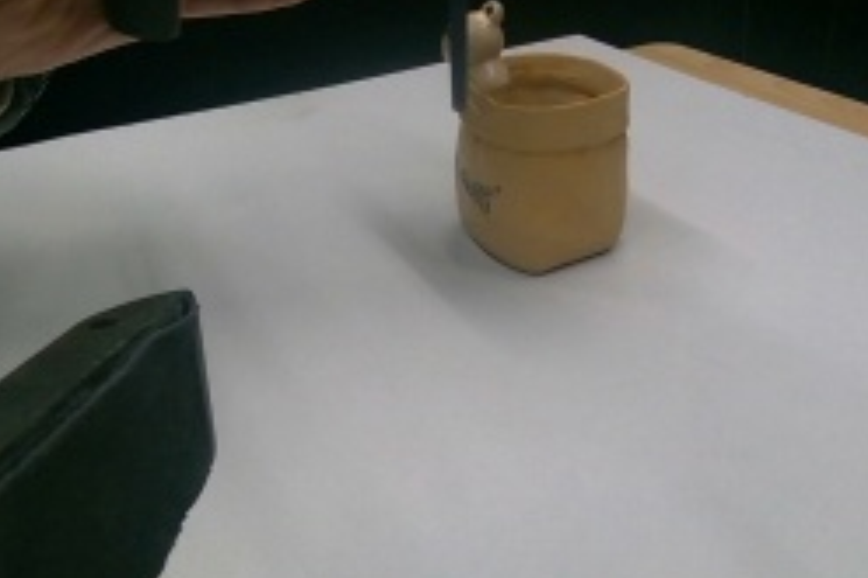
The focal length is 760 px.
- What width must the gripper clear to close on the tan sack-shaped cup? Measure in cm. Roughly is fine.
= 7
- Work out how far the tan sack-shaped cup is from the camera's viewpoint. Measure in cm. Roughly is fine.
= 31
